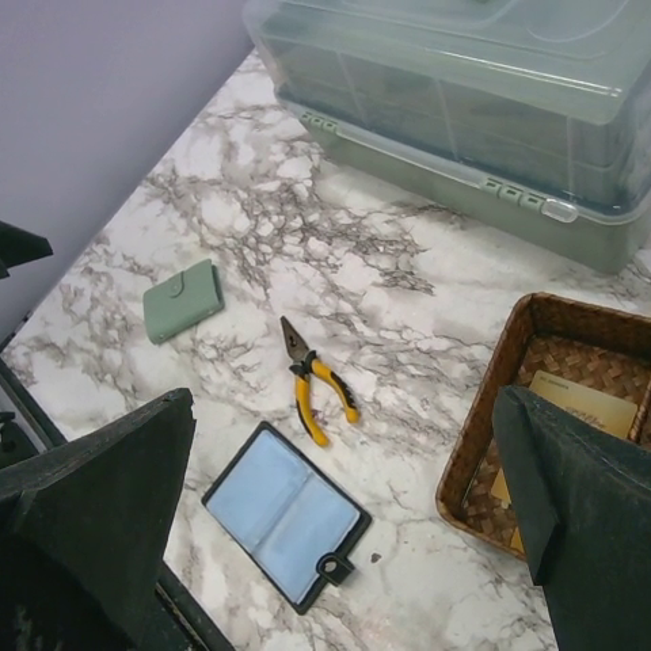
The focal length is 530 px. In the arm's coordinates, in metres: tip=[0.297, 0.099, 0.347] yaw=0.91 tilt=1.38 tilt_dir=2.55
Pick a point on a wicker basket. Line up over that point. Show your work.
Wicker basket: at (632, 358)
Going straight down, the gripper lands at: (510, 540)
Error right in the picture: about 0.119 m
Error up in the picture: about 0.137 m
Picture right, in the arm's axes = (cos(yaw), sin(yaw)) = (cos(0.91), sin(0.91)) = (0.614, 0.790)
Picture up, in the arm's axes = (-sin(yaw), cos(yaw)) = (-0.790, 0.614)
Move = error right * picture right + error up * picture up = 0.119 * (0.614, 0.790) + 0.137 * (-0.790, 0.614) = (-0.035, 0.178) m
Target = tip + move = (0.297, 0.099) + (-0.035, 0.178) = (0.262, 0.277) m
Length of the move = sqrt((-0.035)^2 + 0.178^2) = 0.181 m
Lined up already (within 0.02 m)? 0.181 >= 0.02, so no
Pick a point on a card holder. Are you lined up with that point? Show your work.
Card holder: at (296, 522)
Going straight down, the gripper lands at: (510, 540)
Error right in the picture: about -0.193 m
Error up in the picture: about 0.027 m
Picture right, in the arm's axes = (cos(yaw), sin(yaw)) = (cos(0.91), sin(0.91)) = (0.614, 0.790)
Picture up, in the arm's axes = (-sin(yaw), cos(yaw)) = (-0.790, 0.614)
Move = error right * picture right + error up * picture up = -0.193 * (0.614, 0.790) + 0.027 * (-0.790, 0.614) = (-0.140, -0.136) m
Target = tip + move = (0.297, 0.099) + (-0.140, -0.136) = (0.157, -0.037) m
Length of the move = sqrt((-0.140)^2 + (-0.136)^2) = 0.195 m
Lined up (within 0.02 m)? 0.195 >= 0.02, so no
